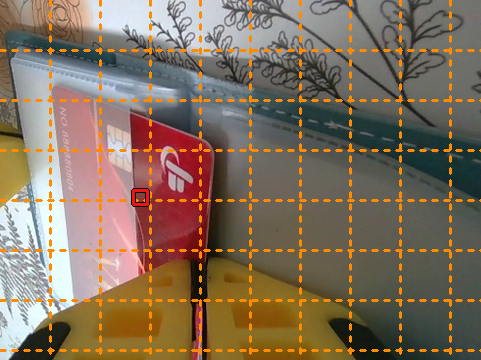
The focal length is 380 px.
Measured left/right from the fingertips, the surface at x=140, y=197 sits 1.4 cm to the left.
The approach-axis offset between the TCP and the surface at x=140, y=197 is 0.8 cm.
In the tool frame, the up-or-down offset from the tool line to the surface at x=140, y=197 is 1.8 cm up.
